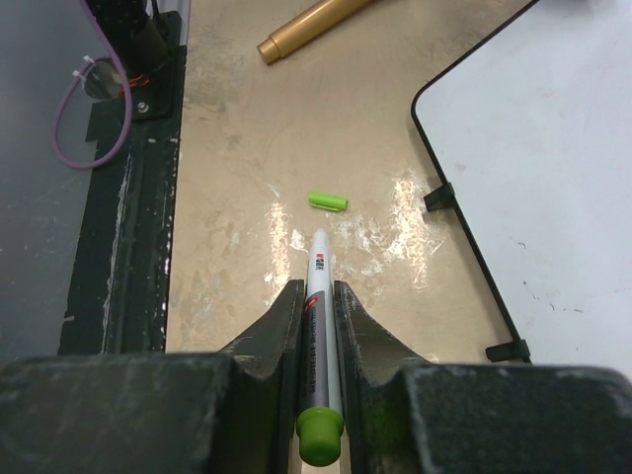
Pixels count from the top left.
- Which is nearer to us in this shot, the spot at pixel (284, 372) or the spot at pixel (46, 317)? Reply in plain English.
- The spot at pixel (284, 372) and the spot at pixel (46, 317) differ in depth, and the closer of them is the spot at pixel (284, 372).
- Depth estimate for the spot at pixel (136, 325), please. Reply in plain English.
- The range from the camera to the spot at pixel (136, 325) is 390 millimeters.
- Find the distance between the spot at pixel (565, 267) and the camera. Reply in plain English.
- In camera coordinates, the spot at pixel (565, 267) has a depth of 293 millimeters.
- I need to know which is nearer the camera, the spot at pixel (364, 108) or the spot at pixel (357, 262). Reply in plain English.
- Of the spot at pixel (364, 108) and the spot at pixel (357, 262), the shallower in depth is the spot at pixel (357, 262).
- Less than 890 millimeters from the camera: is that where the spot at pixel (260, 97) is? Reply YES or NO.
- YES
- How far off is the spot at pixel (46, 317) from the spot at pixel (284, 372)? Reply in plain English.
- distance from the spot at pixel (284, 372) to the spot at pixel (46, 317) is roughly 439 millimeters
